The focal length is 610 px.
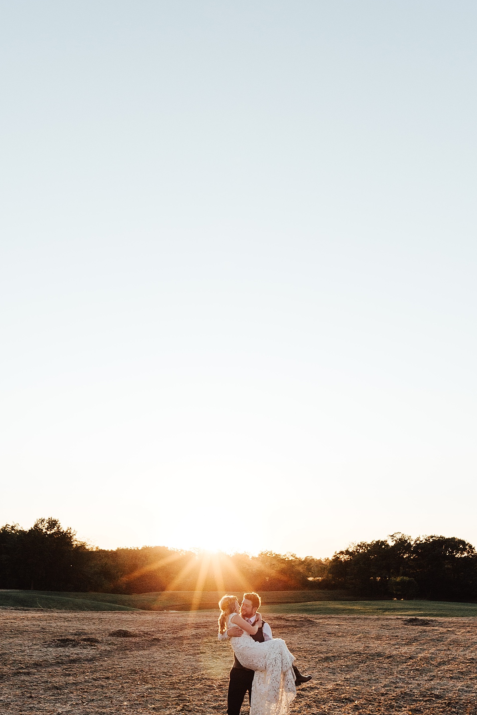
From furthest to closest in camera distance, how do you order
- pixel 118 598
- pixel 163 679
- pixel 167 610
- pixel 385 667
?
pixel 118 598 → pixel 167 610 → pixel 385 667 → pixel 163 679

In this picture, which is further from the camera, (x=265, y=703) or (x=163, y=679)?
(x=163, y=679)

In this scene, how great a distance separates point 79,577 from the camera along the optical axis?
71.7 meters

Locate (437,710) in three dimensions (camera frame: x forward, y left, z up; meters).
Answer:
(13.97, -4.52, -8.05)

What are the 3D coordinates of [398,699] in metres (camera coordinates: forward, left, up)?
(15.01, -3.91, -8.39)

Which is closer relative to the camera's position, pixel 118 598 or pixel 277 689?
pixel 277 689

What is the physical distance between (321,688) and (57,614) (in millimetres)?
26904

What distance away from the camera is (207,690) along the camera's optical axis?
1539 centimetres

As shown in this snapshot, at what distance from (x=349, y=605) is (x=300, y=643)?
28.3 meters

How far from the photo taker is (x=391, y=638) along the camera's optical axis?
28958mm

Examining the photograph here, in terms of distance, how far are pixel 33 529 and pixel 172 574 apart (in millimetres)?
19223

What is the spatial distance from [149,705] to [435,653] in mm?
14757

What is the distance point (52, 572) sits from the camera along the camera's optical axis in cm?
7064

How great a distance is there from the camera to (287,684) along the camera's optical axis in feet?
32.2

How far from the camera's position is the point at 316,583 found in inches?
3122

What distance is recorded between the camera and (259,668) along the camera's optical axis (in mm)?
9735

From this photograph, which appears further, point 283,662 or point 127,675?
point 127,675

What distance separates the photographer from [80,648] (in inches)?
882

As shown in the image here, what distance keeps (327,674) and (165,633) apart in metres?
13.2

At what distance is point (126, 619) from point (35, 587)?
39.2 meters

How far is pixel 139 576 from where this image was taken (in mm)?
79110

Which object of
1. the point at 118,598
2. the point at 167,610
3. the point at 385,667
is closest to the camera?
the point at 385,667

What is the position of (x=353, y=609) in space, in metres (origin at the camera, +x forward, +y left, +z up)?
(48.71, -9.14, -20.13)
